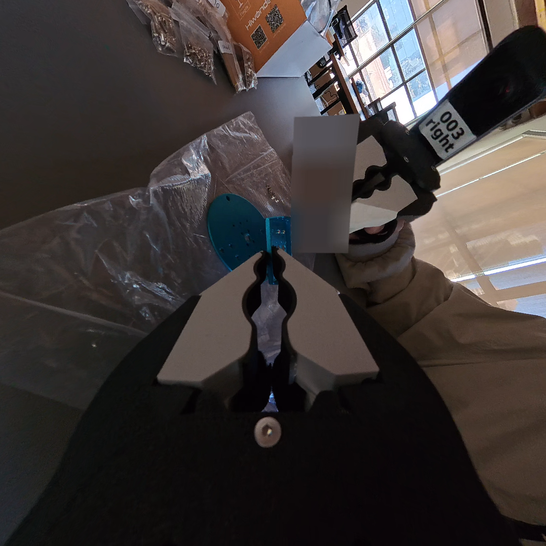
> Is it the blue U-shaped bracket at 277,233 or the orange box at 266,26 that's farther from the camera?
orange box
> Is it the surface at 61,286 or the blue round plate at 233,227 that's farther from the camera?
blue round plate at 233,227
> Is it the surface at 65,145 or the surface at 60,340 that's farther from the camera?
surface at 65,145
> Is it the surface at 92,455 or the surface at 477,389 that's farther from the camera?
surface at 477,389
> Is it the surface at 440,333 or the surface at 446,213 that's farther from the camera?
surface at 446,213
> How far apart are the surface at 65,145 and the orange box at 266,26 in real space, point to point (cm)? Leave out the unit.
29.8
